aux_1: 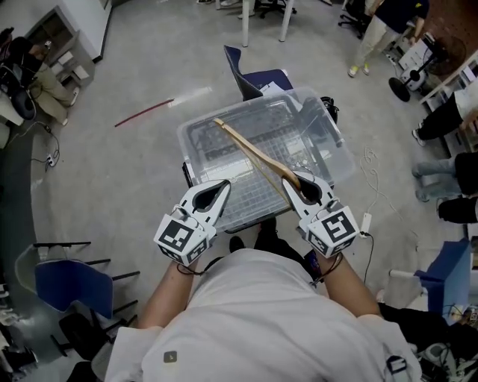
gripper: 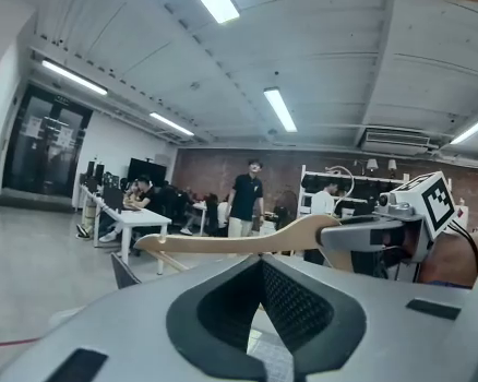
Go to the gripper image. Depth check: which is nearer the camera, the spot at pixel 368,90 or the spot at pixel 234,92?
the spot at pixel 368,90
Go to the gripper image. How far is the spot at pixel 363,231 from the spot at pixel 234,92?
2.7m
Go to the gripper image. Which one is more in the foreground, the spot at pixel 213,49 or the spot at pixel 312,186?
the spot at pixel 213,49
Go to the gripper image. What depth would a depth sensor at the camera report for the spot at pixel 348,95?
1.8m
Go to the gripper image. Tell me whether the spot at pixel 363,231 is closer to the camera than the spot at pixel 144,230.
yes
